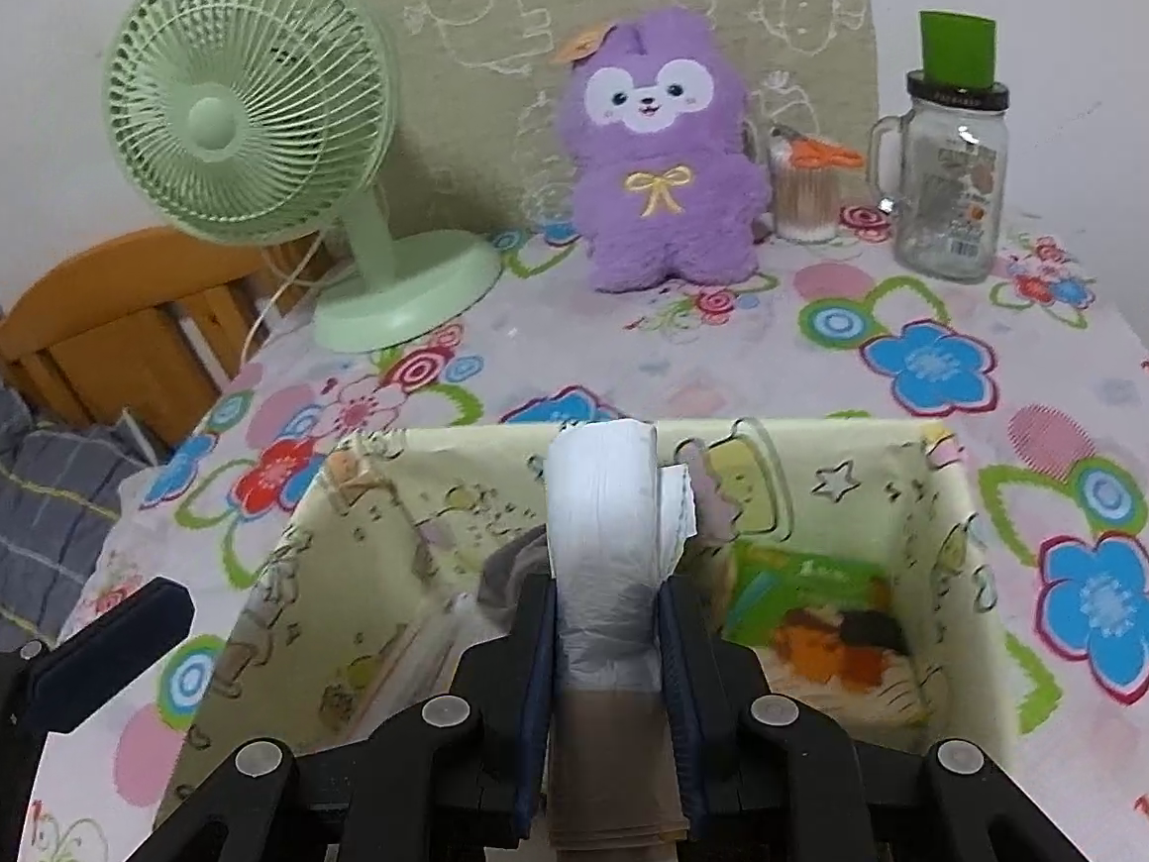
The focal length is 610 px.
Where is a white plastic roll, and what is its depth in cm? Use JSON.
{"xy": [618, 520], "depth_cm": 12.6}
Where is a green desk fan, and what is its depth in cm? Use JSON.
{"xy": [250, 90], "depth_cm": 26.3}
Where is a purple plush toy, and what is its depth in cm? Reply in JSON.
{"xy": [668, 198], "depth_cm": 37.7}
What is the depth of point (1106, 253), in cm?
44.0
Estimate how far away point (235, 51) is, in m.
0.245
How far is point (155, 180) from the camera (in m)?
0.307
